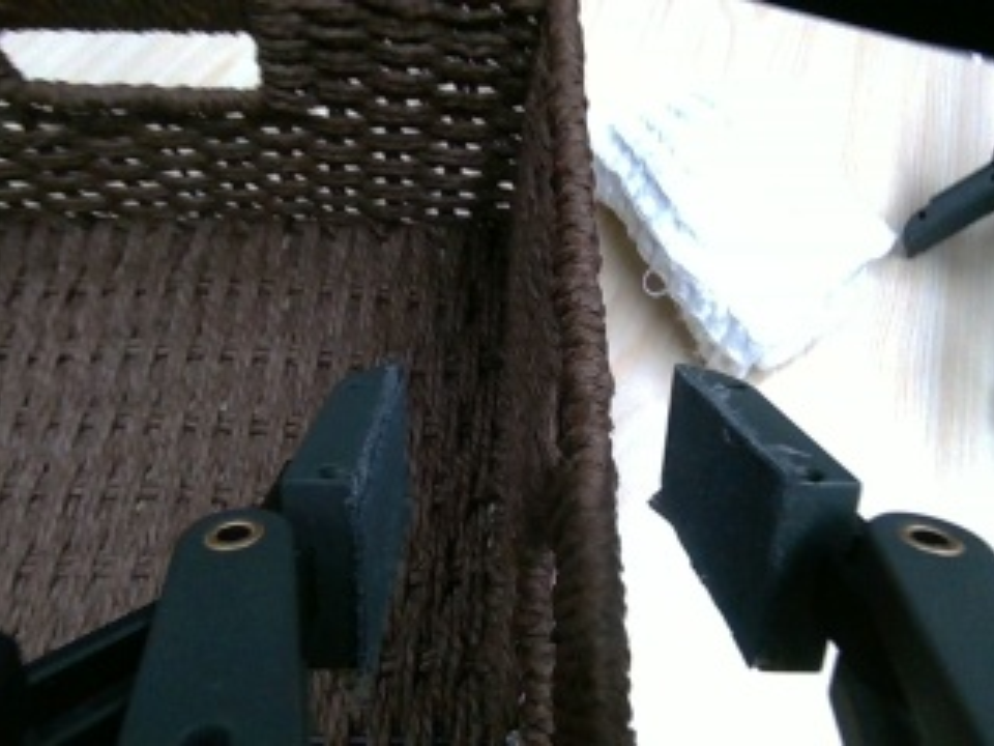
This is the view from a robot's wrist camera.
1. Scanning the photo from its right edge to its left, does the centre come after or before the white cloth @ (756, 231)?
After
2. A vertical line starts at the photo's centre and slides sideways. To reach a side edge without ever crossing the basket @ (122, 256), which way should it slide, left or right?
Right
